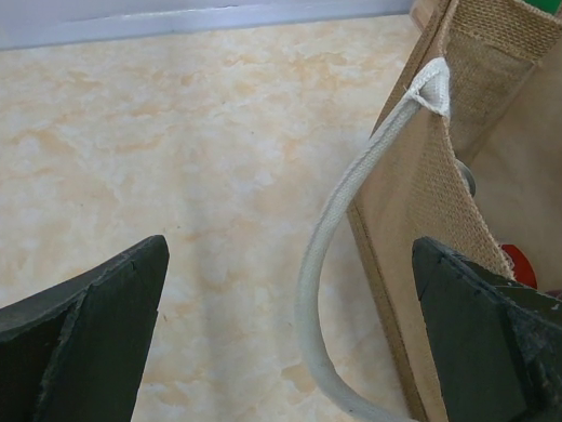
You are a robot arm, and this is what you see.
Of the point at x=534, y=76 and the point at x=446, y=27, the camera is closer to the point at x=446, y=27.
Of the point at x=8, y=161 and the point at x=188, y=357, the camera is closer to the point at x=188, y=357.
Of the point at x=181, y=73 and the point at x=64, y=277, the camera is closer to the point at x=64, y=277.
From where the picture was taken, the point at x=539, y=329 is about 7.3 cm away.
